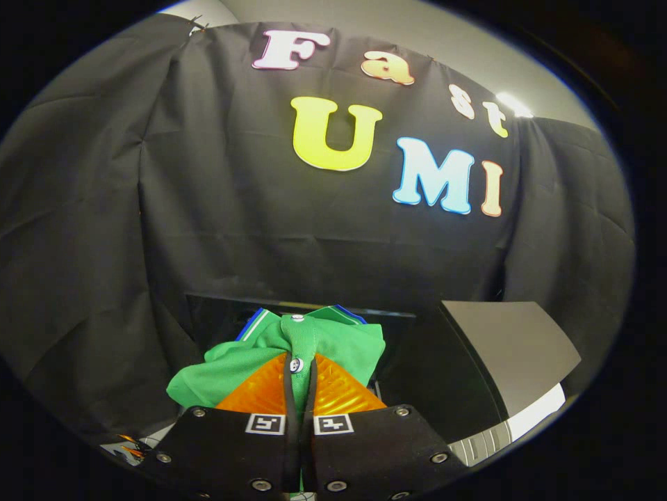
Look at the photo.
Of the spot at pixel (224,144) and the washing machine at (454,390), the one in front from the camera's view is the washing machine at (454,390).
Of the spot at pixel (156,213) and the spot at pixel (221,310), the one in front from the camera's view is the spot at pixel (221,310).
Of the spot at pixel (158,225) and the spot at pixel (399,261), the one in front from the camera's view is the spot at pixel (158,225).
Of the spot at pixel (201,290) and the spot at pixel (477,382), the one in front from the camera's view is the spot at pixel (477,382).
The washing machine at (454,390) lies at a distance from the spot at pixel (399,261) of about 62 centimeters.
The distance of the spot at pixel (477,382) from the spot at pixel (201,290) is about 78 centimeters.
